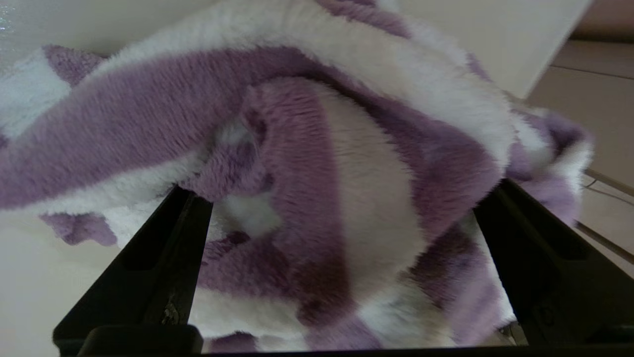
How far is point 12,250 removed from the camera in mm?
133

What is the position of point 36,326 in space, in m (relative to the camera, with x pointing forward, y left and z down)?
(0.155, 0.144, 0.073)

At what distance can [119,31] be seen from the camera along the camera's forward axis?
0.329 ft

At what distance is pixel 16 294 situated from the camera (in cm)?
14.4

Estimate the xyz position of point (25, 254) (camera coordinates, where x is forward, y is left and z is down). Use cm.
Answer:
(13.5, 13.1, 3.2)

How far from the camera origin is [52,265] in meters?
0.140

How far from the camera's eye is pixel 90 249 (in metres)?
0.140

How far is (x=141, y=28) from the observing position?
0.333 feet

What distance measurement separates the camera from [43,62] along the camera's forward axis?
0.306 feet

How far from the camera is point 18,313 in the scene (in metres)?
0.150

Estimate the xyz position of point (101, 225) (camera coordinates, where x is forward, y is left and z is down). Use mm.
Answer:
(116, 83, 16)

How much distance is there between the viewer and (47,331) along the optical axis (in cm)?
15.9
